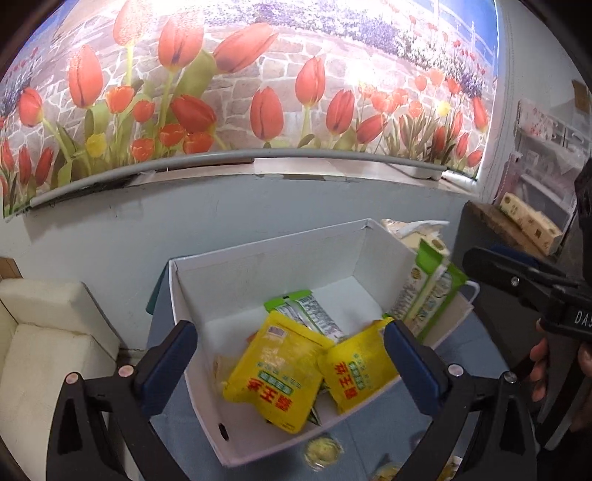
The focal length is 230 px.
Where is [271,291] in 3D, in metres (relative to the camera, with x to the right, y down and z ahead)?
(-0.030, 0.049, 0.317)

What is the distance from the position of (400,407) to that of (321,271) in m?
0.230

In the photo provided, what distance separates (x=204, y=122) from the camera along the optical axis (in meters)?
0.320

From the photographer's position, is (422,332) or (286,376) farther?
(422,332)

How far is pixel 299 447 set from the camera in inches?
7.06

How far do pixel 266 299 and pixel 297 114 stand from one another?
1.065 feet

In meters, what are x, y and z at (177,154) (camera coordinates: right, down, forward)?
(-0.203, -0.179, 0.339)

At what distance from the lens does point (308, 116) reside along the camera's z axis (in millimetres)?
364

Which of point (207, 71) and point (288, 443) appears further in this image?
point (207, 71)

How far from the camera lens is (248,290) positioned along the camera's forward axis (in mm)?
297

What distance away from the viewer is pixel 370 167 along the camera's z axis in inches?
22.10

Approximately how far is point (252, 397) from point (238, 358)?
0.062 m

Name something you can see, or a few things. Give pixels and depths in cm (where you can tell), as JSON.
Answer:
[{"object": "white cardboard box", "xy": [259, 255], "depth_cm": 27.0}, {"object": "white sofa", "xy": [44, 333]}, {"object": "green pack", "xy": [426, 296], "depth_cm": 24.3}, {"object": "green-and-white packet", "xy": [309, 315], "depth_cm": 30.7}]

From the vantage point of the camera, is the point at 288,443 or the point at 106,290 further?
the point at 106,290

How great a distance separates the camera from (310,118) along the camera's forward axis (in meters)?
0.368

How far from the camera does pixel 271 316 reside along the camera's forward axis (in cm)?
26.6

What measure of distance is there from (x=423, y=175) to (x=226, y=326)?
0.642 metres

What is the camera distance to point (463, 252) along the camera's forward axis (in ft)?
2.375
